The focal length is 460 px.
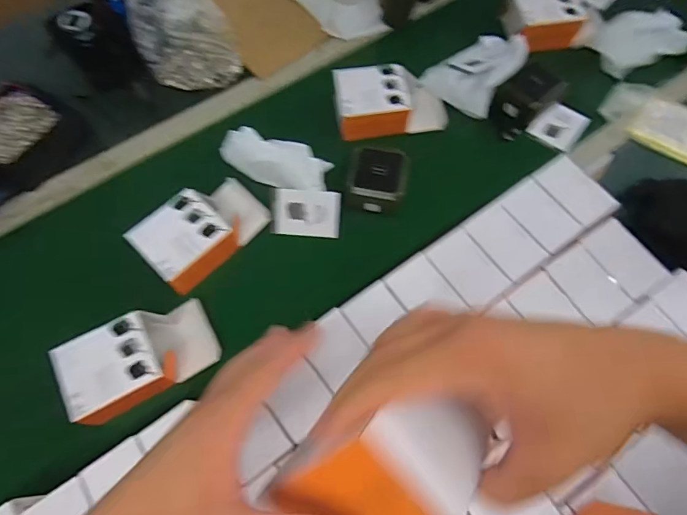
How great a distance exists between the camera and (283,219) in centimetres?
71.5

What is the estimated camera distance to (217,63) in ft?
2.711

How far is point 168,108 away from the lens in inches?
32.80

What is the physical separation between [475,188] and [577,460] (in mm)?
654

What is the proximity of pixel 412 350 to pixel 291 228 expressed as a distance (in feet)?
1.670

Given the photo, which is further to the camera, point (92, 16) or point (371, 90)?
point (92, 16)

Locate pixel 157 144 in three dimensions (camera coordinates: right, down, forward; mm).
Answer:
(-310, -188, 767)

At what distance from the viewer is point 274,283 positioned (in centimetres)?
85.7

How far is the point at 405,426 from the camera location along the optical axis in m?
0.213

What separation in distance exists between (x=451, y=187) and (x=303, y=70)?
1.140 ft

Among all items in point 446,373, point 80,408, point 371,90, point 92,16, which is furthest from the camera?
point 92,16

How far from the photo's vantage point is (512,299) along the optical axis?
551mm

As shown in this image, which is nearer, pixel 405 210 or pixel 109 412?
pixel 109 412

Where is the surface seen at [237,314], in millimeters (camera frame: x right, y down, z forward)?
(-196, 106, 846)

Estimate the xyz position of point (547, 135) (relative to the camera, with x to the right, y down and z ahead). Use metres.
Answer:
(0.357, -0.213, 0.803)

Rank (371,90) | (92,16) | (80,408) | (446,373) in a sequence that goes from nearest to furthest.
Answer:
(446,373), (80,408), (371,90), (92,16)

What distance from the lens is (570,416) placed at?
20.6 cm

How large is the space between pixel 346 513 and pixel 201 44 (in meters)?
0.811

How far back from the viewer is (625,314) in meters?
0.553

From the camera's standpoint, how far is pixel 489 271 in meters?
0.570

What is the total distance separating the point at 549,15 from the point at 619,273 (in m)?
0.506

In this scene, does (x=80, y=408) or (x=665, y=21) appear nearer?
(x=80, y=408)

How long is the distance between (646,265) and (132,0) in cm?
89.3
